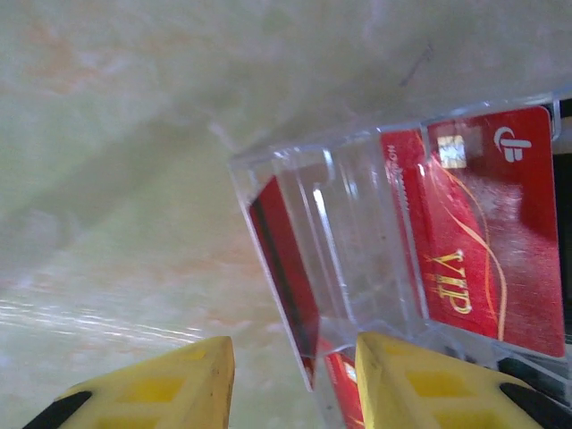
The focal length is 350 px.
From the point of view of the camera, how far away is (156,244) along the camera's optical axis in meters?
0.17

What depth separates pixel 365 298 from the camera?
0.667 feet

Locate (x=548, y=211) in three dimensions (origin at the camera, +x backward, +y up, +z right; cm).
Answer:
(-10.1, 0.1, 7.7)

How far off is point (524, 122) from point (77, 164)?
168 millimetres

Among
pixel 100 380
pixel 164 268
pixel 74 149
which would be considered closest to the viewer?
pixel 100 380

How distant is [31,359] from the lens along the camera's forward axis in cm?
16.3

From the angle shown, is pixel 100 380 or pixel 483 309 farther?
pixel 483 309

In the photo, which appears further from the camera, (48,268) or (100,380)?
(48,268)

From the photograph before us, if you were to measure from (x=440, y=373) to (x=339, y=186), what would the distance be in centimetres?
12.3

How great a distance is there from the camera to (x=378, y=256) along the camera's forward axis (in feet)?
0.65

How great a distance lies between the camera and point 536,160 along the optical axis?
10.0cm

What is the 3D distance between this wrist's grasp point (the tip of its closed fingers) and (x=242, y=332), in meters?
0.10

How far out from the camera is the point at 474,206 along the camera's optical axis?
0.381 feet

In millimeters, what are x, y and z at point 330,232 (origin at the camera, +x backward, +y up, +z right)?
(-189, -10, 23)

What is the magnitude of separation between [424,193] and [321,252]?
75mm

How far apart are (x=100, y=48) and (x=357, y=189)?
0.14 m

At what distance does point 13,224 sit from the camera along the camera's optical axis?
0.489 ft

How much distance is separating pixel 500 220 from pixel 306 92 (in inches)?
4.07

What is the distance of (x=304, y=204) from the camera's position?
0.595 feet

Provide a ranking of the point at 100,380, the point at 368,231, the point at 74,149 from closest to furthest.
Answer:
the point at 100,380, the point at 74,149, the point at 368,231

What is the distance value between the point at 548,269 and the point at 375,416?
74 millimetres

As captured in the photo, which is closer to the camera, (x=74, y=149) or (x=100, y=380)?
(x=100, y=380)

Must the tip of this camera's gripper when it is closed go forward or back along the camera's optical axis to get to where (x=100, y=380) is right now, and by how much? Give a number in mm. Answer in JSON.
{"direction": "back", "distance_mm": 24}

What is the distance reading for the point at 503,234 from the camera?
11.2 centimetres

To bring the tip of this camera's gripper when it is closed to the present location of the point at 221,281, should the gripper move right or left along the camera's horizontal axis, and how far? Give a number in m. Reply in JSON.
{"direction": "left", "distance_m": 0.036}

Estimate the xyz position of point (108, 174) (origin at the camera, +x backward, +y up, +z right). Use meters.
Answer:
(-0.154, 0.018, -0.080)

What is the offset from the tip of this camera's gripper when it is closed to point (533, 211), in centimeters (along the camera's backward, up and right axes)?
(-1.1, 3.8, 7.2)
